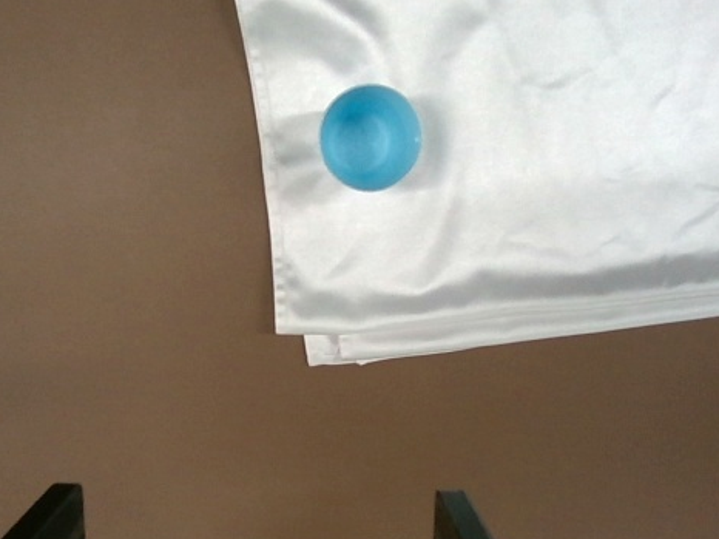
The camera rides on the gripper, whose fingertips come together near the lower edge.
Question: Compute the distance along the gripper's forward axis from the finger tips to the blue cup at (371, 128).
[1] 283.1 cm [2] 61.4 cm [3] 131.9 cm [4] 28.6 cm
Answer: [4] 28.6 cm

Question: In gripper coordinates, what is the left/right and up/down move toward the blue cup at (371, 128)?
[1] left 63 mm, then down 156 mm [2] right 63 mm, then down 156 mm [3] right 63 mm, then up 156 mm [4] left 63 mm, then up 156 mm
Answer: [3] right 63 mm, then up 156 mm

